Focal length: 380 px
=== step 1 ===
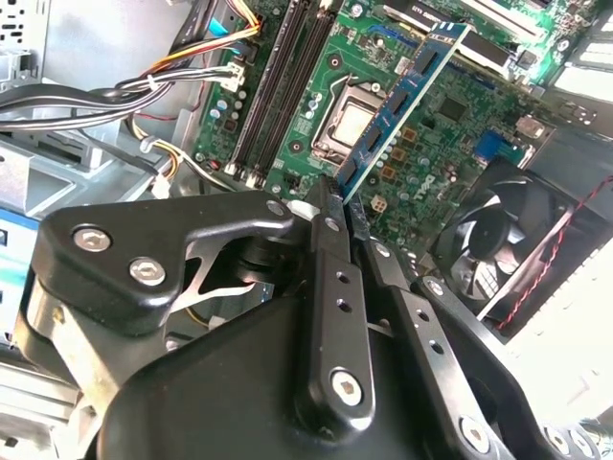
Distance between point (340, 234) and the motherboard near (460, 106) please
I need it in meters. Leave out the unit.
0.239
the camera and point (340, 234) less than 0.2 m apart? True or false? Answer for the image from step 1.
True
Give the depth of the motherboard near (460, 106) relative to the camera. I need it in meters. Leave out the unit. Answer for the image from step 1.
0.310
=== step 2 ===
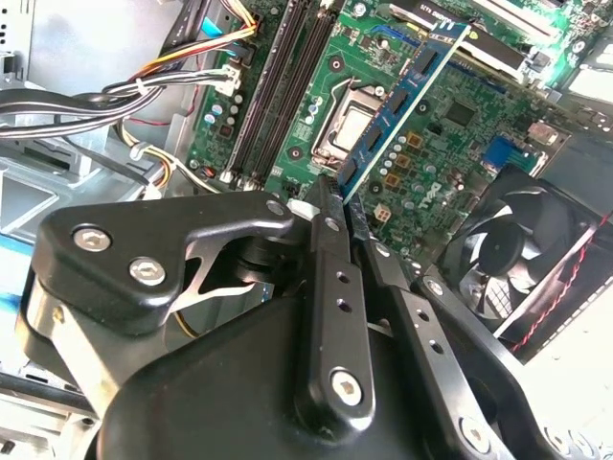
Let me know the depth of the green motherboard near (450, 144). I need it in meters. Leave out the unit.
0.307
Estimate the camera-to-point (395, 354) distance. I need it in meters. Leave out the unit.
0.088
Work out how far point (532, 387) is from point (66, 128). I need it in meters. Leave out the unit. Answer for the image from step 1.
0.271
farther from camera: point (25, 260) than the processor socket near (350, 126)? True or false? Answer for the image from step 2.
False
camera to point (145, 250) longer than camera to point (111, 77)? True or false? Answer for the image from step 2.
False
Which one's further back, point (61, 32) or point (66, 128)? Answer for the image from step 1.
point (61, 32)
